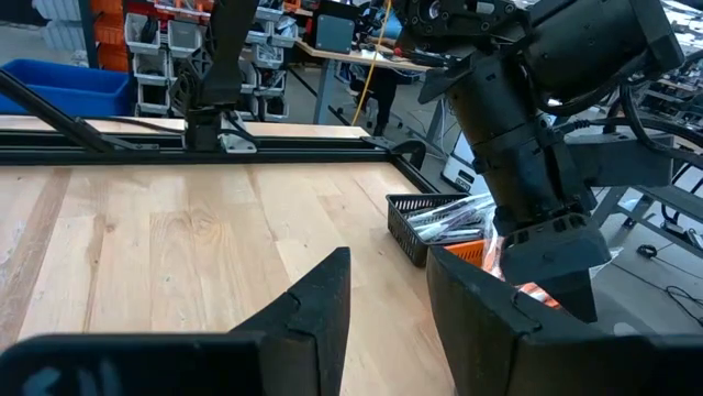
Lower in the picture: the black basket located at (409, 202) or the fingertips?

The fingertips

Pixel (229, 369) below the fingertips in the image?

Yes

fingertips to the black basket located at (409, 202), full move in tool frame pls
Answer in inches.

Right: 2.8 inches / down: 5.3 inches / forward: 15.7 inches

